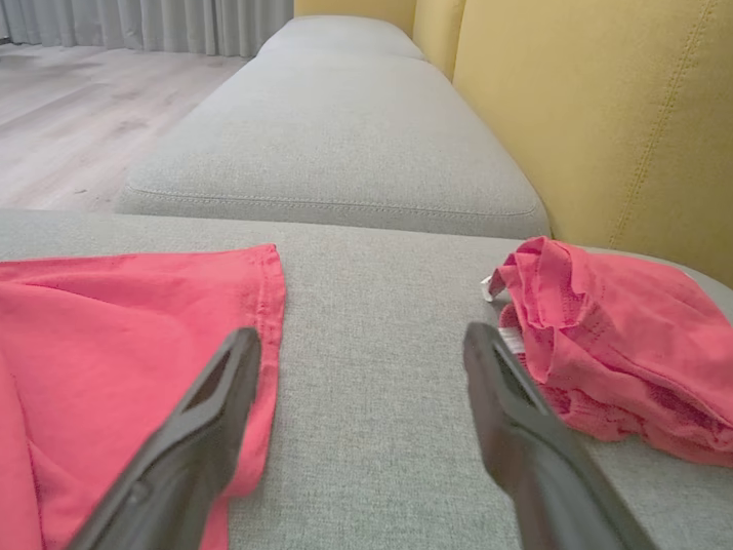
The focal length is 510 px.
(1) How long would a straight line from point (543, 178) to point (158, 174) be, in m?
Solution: 0.507
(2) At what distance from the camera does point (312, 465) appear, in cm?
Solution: 21.5
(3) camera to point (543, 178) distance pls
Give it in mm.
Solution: 712
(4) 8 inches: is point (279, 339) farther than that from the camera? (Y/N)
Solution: Y
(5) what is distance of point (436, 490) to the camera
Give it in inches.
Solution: 8.3
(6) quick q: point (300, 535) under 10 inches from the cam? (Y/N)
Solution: Y
